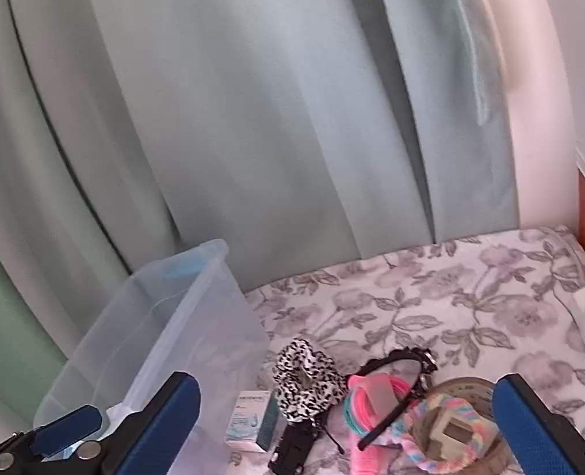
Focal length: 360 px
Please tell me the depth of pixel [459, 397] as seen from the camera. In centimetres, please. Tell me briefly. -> Seen from the camera, pixel [459, 397] lies at a depth of 23.6 centimetres.
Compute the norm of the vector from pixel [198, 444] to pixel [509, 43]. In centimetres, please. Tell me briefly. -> A straight line from pixel [198, 444] to pixel [509, 43] would be 58.1 centimetres long.
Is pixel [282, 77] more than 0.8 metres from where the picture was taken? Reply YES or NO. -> NO.
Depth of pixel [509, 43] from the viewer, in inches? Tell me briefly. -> Relative to the camera, pixel [509, 43] sits at a depth of 12.8 inches.
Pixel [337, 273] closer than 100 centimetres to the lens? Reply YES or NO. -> YES.
